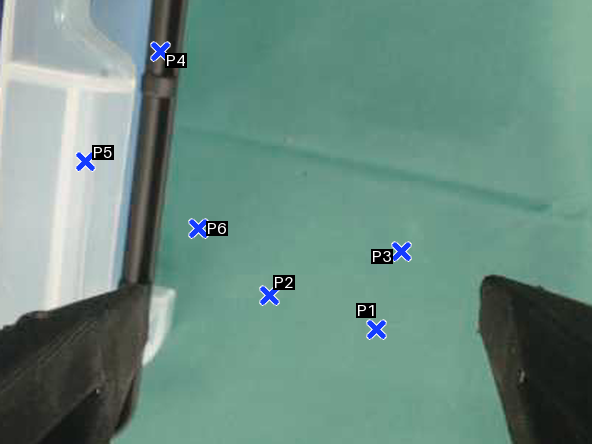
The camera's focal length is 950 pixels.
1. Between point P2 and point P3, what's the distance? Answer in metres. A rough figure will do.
roughly 0.05 m
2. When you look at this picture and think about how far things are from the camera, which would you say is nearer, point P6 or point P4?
point P4
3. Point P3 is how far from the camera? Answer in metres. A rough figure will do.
roughly 0.36 m
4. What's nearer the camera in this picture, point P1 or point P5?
point P5
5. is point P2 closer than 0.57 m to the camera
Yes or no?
yes
